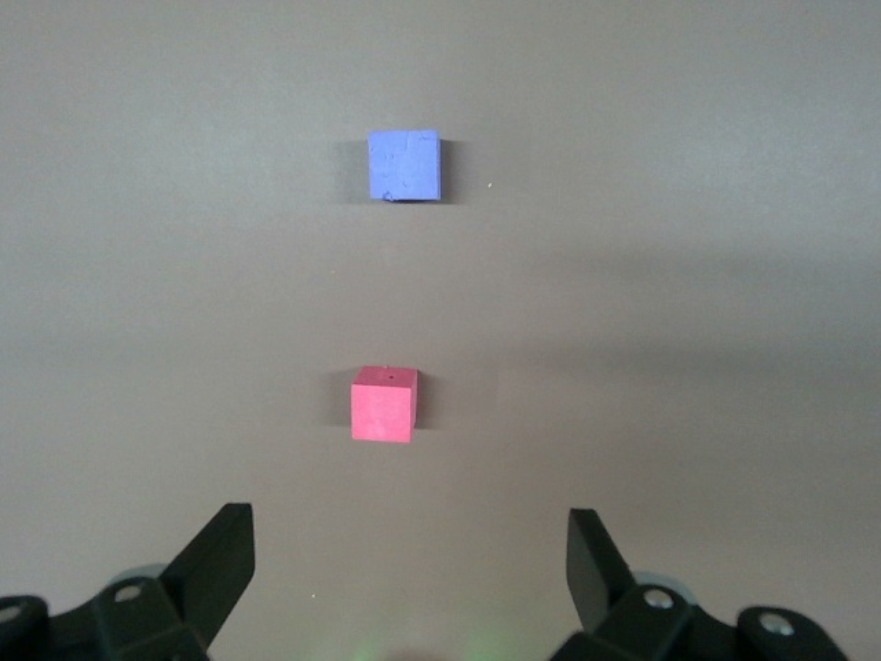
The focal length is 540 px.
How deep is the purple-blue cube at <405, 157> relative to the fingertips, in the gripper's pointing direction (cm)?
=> The remaining forward travel before the fingers are even with the purple-blue cube at <405, 157> is 32.6 cm.
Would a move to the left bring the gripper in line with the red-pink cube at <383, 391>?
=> yep
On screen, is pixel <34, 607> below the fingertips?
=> Yep.
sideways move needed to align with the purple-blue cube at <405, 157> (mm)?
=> Relative to the jaws, the side-to-side position of the purple-blue cube at <405, 157> is 25 mm to the left.
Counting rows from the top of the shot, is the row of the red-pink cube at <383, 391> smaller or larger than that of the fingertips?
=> The row number is smaller for the red-pink cube at <383, 391>.
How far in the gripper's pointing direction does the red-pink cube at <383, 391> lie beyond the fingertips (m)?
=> The gripper's remaining advance to be level with the red-pink cube at <383, 391> is 0.363 m.
